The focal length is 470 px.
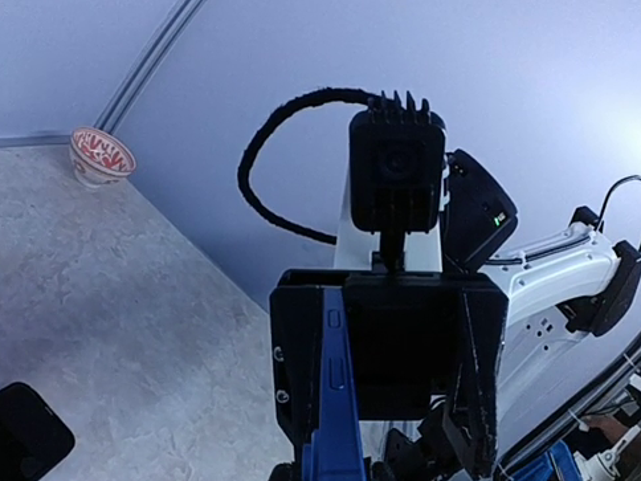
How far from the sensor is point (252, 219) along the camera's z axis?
81.8 cm

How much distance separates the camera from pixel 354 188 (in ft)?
0.584

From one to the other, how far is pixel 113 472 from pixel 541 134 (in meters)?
0.741

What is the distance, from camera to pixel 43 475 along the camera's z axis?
0.282 metres

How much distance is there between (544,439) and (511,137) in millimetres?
563

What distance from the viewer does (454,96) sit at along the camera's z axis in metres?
0.711

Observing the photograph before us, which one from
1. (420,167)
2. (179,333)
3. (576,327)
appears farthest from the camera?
(179,333)

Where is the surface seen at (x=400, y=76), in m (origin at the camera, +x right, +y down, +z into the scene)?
(0.130, -0.267, 0.722)

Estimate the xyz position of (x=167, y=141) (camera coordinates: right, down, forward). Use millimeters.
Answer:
(-284, -185, 828)

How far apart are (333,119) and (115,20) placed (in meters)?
0.395

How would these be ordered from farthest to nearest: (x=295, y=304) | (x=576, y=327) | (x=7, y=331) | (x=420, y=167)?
(x=576, y=327) > (x=7, y=331) > (x=295, y=304) > (x=420, y=167)

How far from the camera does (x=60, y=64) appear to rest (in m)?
0.606

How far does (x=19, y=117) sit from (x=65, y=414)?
0.492 meters

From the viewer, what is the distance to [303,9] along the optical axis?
73.3 cm

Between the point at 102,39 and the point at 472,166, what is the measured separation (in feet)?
2.114

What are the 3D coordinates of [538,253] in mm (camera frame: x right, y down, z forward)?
(188, 11, 375)

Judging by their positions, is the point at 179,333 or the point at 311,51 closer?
the point at 179,333

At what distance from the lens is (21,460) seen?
27.6 cm

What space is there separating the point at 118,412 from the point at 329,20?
0.660m

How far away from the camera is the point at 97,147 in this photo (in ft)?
2.235

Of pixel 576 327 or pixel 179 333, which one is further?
pixel 179 333

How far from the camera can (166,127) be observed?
2.702 ft
